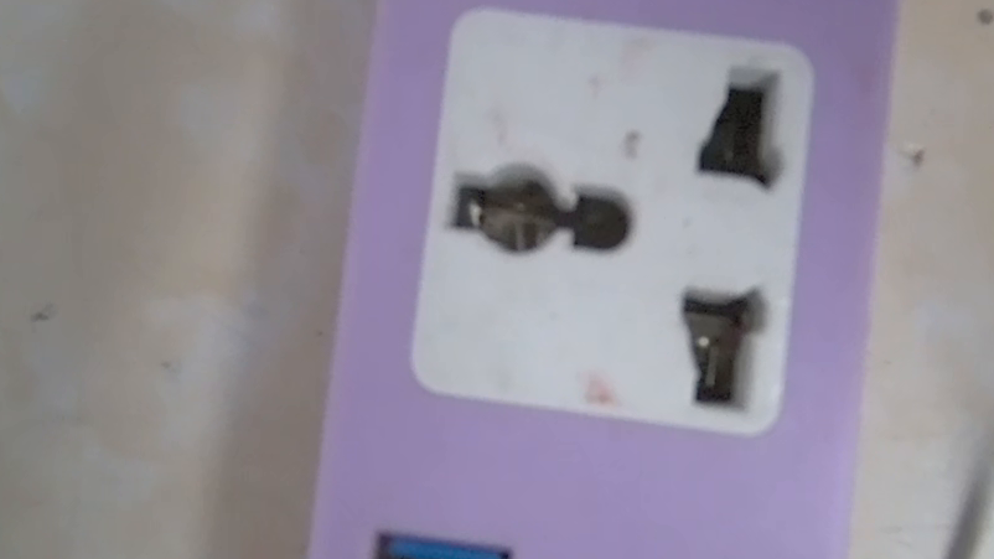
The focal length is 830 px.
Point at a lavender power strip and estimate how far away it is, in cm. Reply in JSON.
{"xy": [581, 507], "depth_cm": 6.8}
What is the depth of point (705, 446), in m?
0.07
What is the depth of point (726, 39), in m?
0.07
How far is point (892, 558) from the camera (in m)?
0.10
